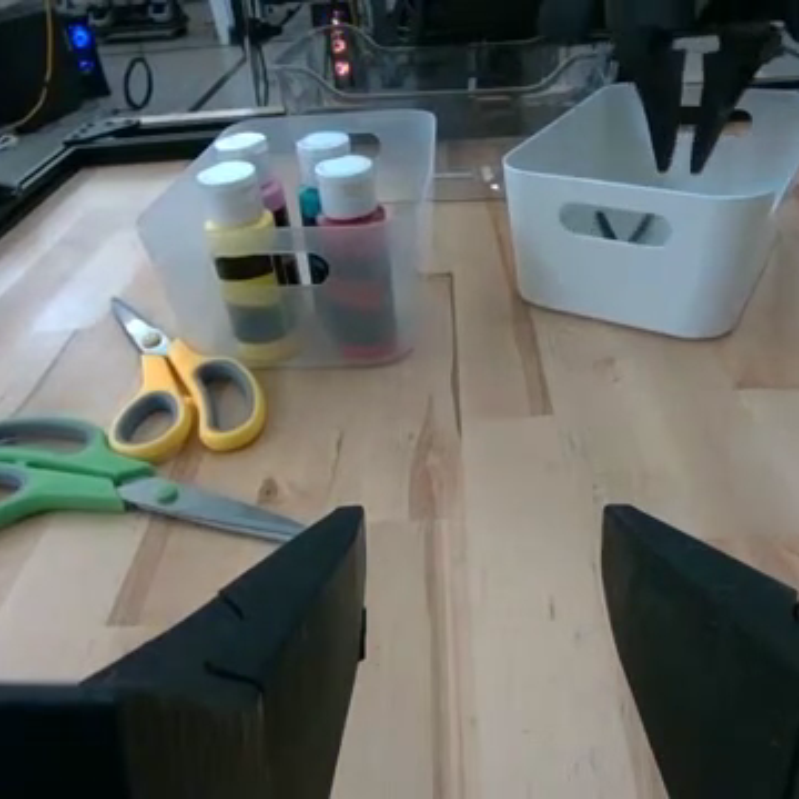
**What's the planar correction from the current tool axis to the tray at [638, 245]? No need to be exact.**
Roughly 10 cm right and 1 cm up.

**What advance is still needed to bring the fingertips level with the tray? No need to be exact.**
About 26 cm, forward only.

